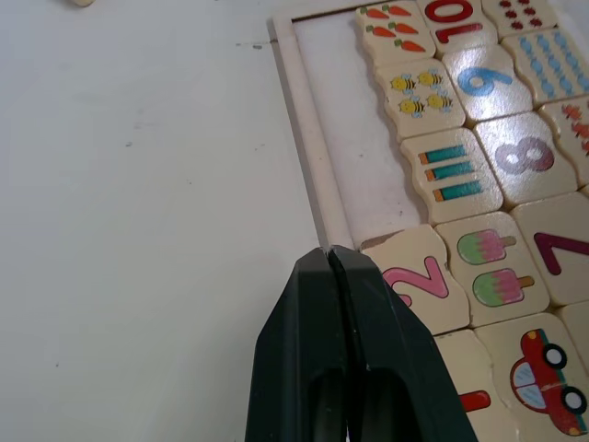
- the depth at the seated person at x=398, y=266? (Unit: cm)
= not in the image
- Point to the puzzle board, then give the depth in cm.
= x=307, y=157, 14.2cm
- depth from camera for the spot at x=141, y=243
(Unit: cm)
= 13.3
